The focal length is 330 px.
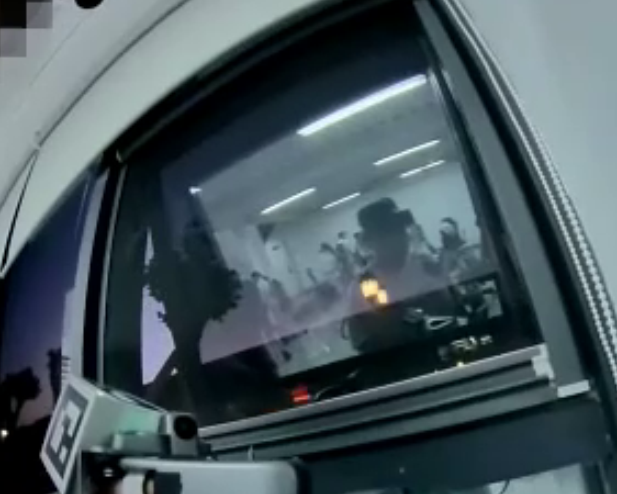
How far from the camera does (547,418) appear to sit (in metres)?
0.237

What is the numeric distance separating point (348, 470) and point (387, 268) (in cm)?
25.3

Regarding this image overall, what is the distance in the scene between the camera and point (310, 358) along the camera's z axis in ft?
1.390

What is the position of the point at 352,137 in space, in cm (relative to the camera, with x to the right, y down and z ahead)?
(6.2, -17.2, 52.9)

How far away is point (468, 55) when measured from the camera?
0.451 meters

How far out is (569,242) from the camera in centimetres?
26.2

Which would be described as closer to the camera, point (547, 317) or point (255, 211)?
point (547, 317)

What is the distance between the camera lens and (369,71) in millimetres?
567

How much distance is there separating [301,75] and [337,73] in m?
0.078

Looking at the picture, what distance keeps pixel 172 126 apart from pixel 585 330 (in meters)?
0.858

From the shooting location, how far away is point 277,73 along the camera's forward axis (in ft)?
2.268

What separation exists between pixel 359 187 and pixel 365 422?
319 millimetres

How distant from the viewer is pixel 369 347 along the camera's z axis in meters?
0.386

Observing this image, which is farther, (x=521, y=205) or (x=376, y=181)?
(x=376, y=181)

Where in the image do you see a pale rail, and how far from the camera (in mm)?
[372,391], 351 mm

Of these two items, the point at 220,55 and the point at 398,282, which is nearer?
the point at 398,282

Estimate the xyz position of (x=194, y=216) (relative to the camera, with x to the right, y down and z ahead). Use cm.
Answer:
(-21.4, -6.1, 66.1)

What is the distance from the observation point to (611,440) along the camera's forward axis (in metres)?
0.187
